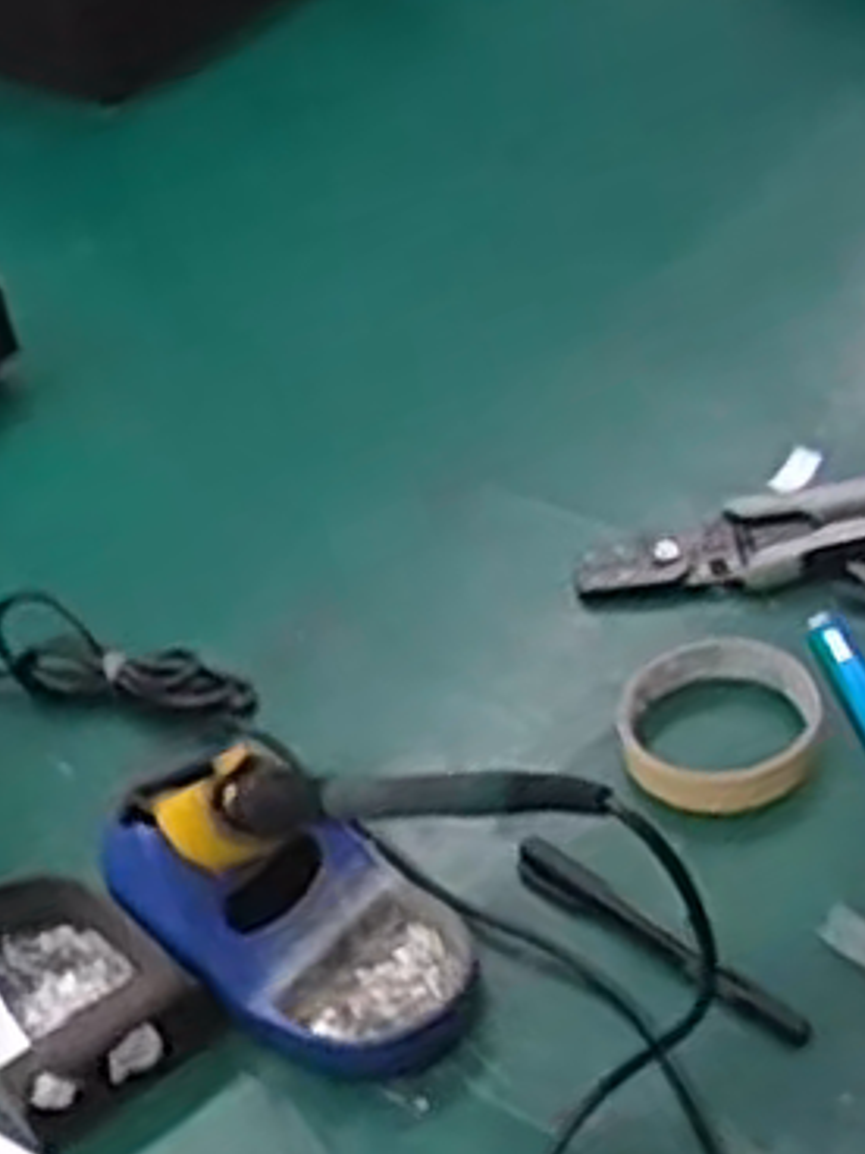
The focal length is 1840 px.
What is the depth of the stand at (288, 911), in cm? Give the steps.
Edge pixels: (136, 786), (434, 1063)
True size ≈ 14.8 cm
Size in the image = √((434 − 136)² + (1063 − 786)²) = 407 px
Distance from the camera = focal length × true size / size in the image = 1840 × 14.8 / 407 = 66.9 cm
